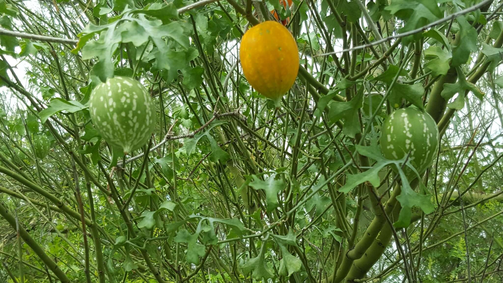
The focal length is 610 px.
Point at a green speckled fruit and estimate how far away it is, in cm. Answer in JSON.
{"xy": [123, 113], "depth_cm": 42.5}
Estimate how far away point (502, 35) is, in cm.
59.5
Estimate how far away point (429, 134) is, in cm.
47.1
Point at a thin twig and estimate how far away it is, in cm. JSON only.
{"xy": [181, 136], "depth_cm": 60.2}
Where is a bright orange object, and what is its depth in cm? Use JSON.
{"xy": [269, 59], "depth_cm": 44.9}
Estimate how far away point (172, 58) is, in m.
0.431
